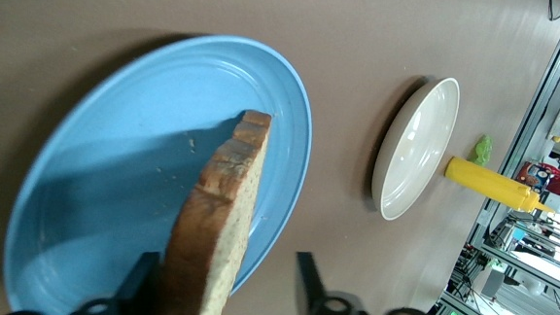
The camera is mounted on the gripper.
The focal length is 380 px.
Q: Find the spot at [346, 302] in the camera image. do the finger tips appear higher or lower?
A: higher
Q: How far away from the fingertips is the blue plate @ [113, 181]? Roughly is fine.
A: 3 in
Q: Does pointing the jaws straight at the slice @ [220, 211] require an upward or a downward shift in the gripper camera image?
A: up
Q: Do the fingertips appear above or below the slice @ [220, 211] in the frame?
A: below
